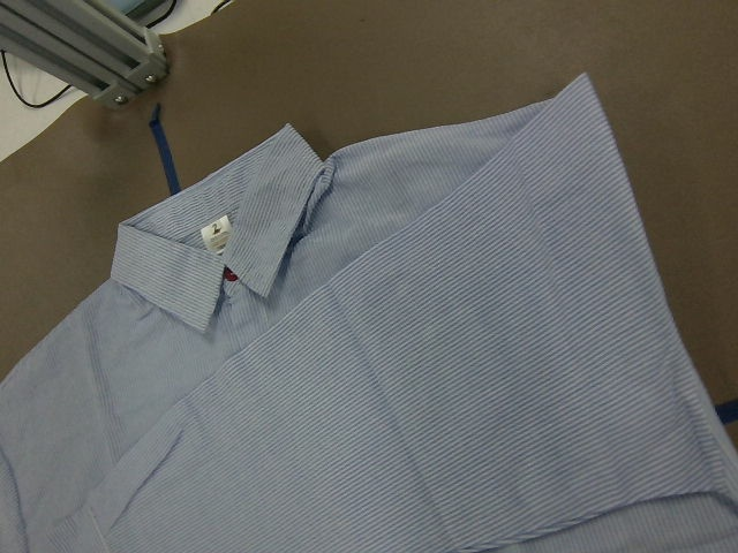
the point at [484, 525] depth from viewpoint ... 0.295 meters
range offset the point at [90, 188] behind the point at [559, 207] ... 0.155 meters
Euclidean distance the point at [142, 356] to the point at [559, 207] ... 0.319 meters
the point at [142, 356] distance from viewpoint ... 0.410 meters
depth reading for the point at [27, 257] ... 0.470 meters
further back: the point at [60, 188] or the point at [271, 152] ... The point at [60, 188]
